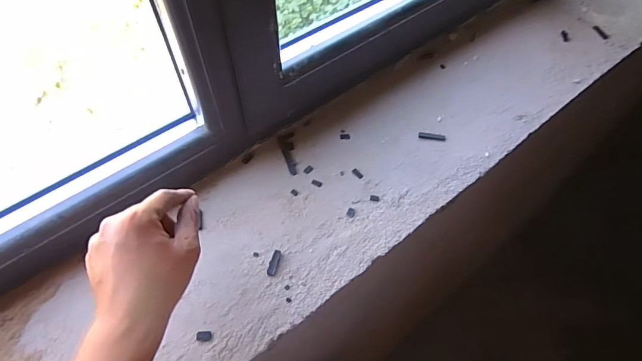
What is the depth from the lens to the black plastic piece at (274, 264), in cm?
47.4
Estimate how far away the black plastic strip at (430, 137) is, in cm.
58.8
